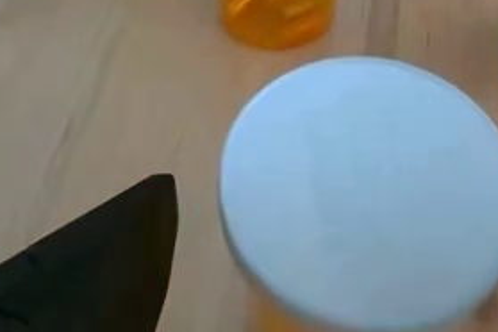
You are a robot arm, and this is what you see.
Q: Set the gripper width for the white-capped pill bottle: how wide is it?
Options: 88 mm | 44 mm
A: 44 mm
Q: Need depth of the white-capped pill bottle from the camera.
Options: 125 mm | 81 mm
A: 81 mm
